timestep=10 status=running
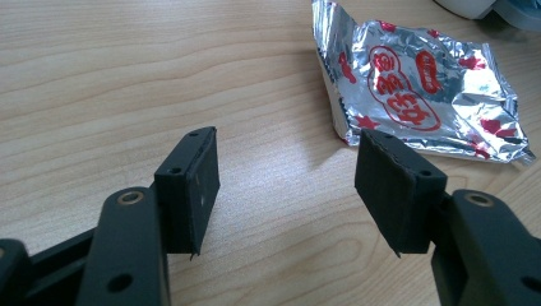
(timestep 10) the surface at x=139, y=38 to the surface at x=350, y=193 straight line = 0.140 meters
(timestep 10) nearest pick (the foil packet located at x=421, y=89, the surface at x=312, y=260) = the surface at x=312, y=260
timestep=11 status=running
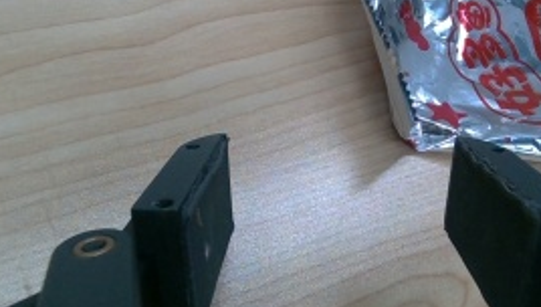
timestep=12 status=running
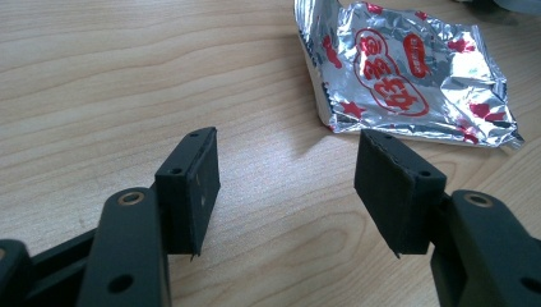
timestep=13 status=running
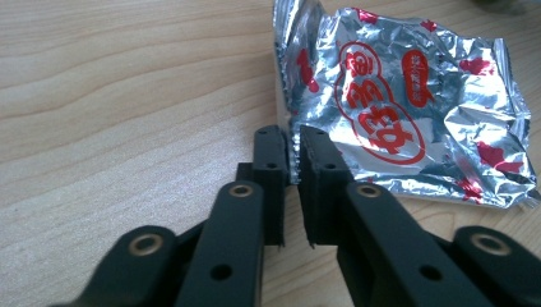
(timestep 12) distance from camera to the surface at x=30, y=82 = 0.115 meters
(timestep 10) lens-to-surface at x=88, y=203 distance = 0.104 meters
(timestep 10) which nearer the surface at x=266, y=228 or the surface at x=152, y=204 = the surface at x=152, y=204
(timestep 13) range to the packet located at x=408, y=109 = 0.124 meters
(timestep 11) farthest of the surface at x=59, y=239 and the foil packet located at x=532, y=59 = the foil packet located at x=532, y=59
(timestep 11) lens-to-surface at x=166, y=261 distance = 0.073 meters
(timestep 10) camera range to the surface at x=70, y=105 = 0.122 meters
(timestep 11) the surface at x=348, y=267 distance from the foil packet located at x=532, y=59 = 0.122 meters
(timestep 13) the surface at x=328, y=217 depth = 0.077 meters
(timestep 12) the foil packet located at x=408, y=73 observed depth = 0.176 meters
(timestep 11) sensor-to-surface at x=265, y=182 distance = 0.128 meters
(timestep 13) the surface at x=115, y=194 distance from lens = 0.091 meters
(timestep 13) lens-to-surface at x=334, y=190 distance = 0.076 meters
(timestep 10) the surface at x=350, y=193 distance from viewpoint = 0.137 meters
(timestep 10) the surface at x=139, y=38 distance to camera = 0.151 meters
